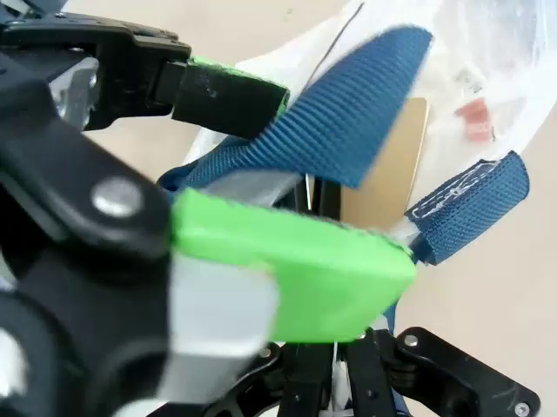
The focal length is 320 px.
### How far is the spot at pixel 517,211 from where the picture was taken? Answer in a sentence.
The camera is 314 mm from the spot at pixel 517,211.

### Is the spot at pixel 426,350 less than 210 mm from the camera? Answer yes or no.
Yes

### If you stretched a string from the spot at pixel 476,379 straight to the spot at pixel 498,307, how long would it be? Answer in a sentence.
It comes to 351 mm.

### Order the spot at pixel 528,159 and the spot at pixel 476,379 by distance to the camera: which is closest? Tell me briefly.
the spot at pixel 476,379

### Quick one: depth of the spot at pixel 236,19? Tell me briefly.
Roughly 327 mm from the viewpoint.

### Which has the lower depth value, the spot at pixel 498,307 or the spot at pixel 388,341? Answer in a sentence.
The spot at pixel 388,341 is closer.

### Next, the distance between the spot at pixel 388,341 and the spot at pixel 236,19. Tell me briefly.
Looks like 372 mm.

